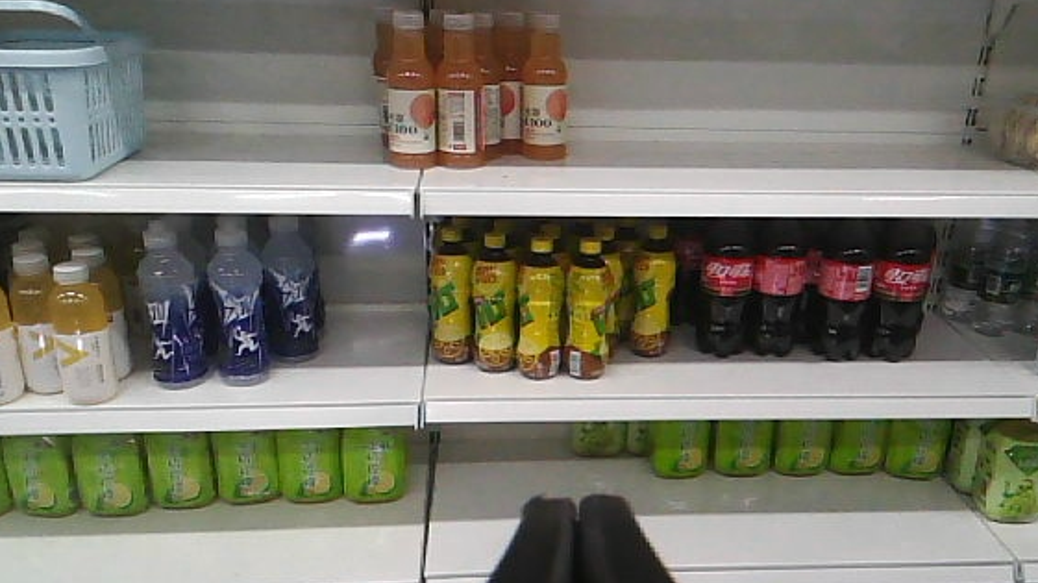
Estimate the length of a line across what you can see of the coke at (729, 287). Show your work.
Physical size ≈ 7.5 cm
Edge pixels: (700, 285), (749, 290)
Size in the image = √((749 - 700)² + (290 - 285)²) = 49 px
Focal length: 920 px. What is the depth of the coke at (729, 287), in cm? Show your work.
Distance from the camera = focal length · physical size / size in the image = 920 · 7.5 / 49 = 140.8 cm
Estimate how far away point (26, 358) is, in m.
1.209
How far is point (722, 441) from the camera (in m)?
1.545
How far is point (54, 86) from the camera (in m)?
1.040
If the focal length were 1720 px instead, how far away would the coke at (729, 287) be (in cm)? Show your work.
Distance from the camera = focal length · physical size / size in the image = 1720 · 7.5 / 49 = 263.3 cm
